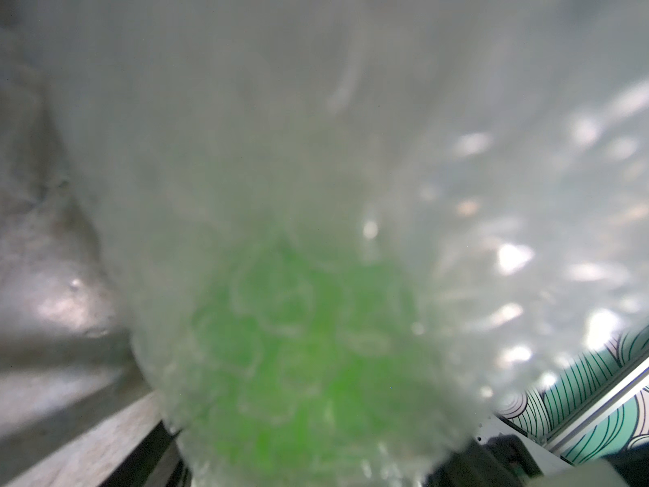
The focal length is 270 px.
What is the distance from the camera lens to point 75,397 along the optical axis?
0.214ft

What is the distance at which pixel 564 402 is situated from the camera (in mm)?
661

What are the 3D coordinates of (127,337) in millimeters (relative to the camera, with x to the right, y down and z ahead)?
(-55, 24, 72)

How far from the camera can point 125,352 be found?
0.237 ft

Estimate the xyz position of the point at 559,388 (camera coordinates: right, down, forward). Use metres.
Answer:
(0.538, 0.312, 0.666)

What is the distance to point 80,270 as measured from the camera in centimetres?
5.6

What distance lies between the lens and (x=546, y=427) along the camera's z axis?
2.252 feet

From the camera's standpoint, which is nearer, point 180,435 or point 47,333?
point 47,333

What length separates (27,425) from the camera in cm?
5.8

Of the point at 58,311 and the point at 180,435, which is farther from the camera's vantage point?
the point at 180,435

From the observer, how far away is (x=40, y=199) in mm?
46

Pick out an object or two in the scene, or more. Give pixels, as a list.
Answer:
- bowl [299, 358]
- wrap [467, 201]

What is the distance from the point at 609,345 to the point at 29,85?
2.896 feet

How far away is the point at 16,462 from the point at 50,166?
0.07m

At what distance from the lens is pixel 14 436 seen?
57 millimetres

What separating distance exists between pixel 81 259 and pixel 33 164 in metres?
0.02
